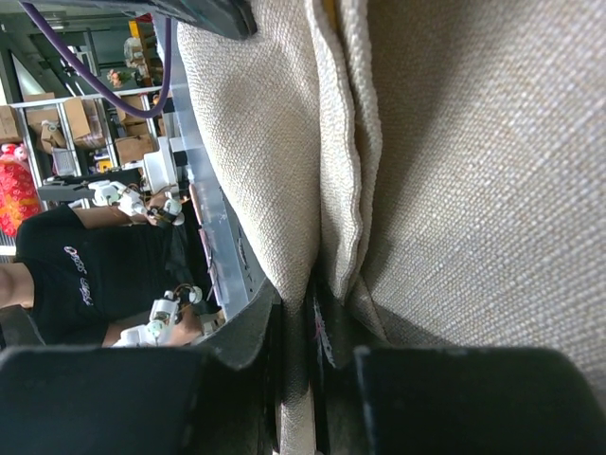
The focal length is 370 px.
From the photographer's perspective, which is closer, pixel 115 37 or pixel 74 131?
pixel 74 131

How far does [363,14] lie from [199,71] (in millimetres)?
52

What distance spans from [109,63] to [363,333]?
4027mm

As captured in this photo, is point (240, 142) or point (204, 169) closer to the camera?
point (240, 142)

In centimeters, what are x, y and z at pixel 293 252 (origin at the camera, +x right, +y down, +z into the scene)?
(-0.2, 0.7, 10.8)

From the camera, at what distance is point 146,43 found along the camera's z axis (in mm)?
3147

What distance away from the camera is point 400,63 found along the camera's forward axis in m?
0.073

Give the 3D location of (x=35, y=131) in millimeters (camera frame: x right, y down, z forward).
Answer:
(-2169, -792, 2988)

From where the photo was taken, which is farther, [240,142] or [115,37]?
[115,37]

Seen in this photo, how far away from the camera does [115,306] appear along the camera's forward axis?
38.85 inches

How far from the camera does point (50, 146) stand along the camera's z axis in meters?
2.984

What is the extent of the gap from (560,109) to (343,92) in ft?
0.134

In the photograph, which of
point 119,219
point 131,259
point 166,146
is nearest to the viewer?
point 166,146

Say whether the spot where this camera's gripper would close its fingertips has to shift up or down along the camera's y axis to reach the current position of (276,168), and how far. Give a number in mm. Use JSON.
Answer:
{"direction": "up", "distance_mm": 37}

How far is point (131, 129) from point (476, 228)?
3449 mm

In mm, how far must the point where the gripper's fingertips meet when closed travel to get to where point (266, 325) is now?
57

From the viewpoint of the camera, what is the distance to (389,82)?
0.253ft

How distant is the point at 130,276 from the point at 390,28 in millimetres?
1054

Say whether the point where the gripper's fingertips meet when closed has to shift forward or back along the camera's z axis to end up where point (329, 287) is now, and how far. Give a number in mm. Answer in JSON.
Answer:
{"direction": "back", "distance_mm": 30}

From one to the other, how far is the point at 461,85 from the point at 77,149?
3.521 metres

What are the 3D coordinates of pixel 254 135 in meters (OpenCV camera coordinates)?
(-0.013, -0.026, 0.102)

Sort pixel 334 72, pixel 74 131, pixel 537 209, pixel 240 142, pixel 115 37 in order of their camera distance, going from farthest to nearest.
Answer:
pixel 115 37
pixel 74 131
pixel 240 142
pixel 334 72
pixel 537 209

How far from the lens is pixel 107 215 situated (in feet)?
3.474

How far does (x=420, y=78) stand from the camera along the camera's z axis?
2.68 inches

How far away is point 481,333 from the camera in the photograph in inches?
2.58

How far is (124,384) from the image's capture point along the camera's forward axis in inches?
1.29

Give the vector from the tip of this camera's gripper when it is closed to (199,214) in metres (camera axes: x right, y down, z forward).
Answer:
(-0.182, -0.046, 0.517)
